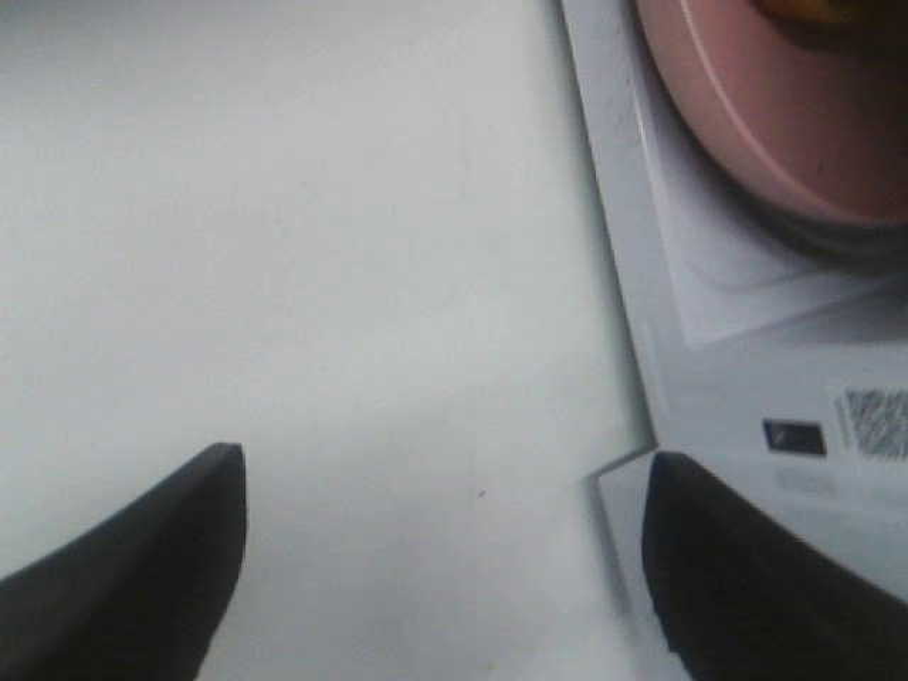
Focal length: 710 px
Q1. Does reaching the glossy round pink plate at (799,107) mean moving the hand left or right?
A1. Right.

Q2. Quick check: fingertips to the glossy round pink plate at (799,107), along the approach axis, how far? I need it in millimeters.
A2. 189mm.

